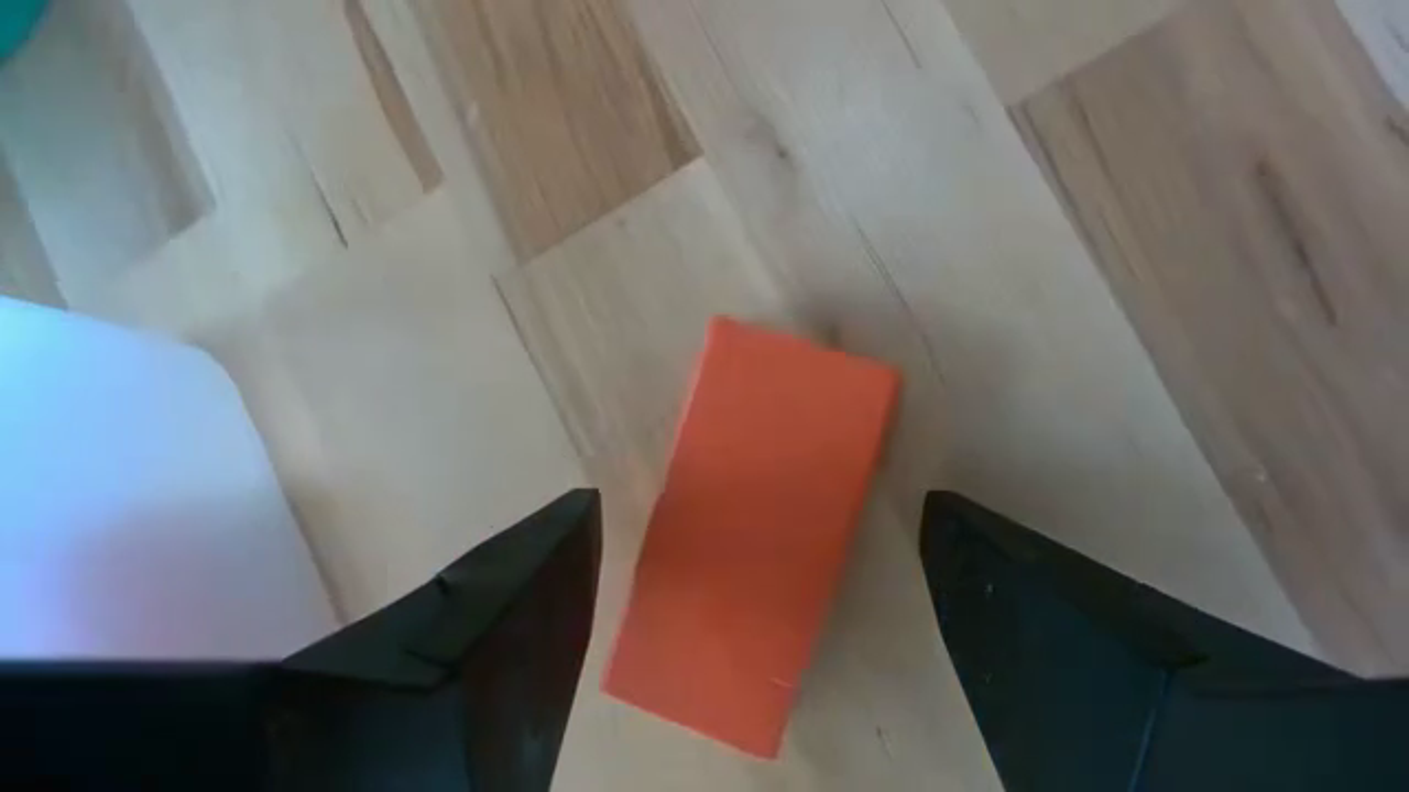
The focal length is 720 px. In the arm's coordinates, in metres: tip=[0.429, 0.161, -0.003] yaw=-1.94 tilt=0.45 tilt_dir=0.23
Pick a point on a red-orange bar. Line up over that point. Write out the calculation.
Red-orange bar: at (756, 540)
Going straight down, the gripper lands at: (775, 527)
Offset right in the image ≈ -0.002 m
Offset up in the image ≈ -0.001 m
Image right, in the arm's axes = (cos(yaw), sin(yaw)) = (cos(-1.94), sin(-1.94)) = (-0.361, -0.933)
Image up, in the arm's axes = (-sin(yaw), cos(yaw)) = (0.933, -0.361)
Move = offset right × image right + offset up × image up = -0.002 × (-0.361, -0.933) + (-0.001) × (0.933, -0.361) = (0.000, 0.002) m
Goal = tip + move = (0.429, 0.161) + (0.000, 0.002) = (0.429, 0.163) m
Length of the move = √(0.000² + 0.002²) = 0.002 m
Already lined up (within 0.02 m)? 0.002 < 0.02, so yes
